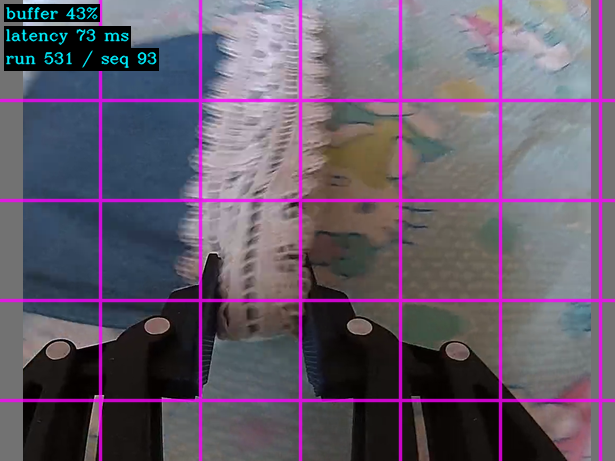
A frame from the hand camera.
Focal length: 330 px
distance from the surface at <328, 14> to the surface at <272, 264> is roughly 0.210 m
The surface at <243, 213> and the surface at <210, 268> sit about 0.030 m from each other.
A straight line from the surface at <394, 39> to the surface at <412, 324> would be 0.184 m long.
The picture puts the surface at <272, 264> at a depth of 0.109 m.
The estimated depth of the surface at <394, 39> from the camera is 0.197 m.
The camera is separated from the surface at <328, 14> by 0.216 m.
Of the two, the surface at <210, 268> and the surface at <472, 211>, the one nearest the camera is the surface at <210, 268>.
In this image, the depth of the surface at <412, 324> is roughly 0.126 m.
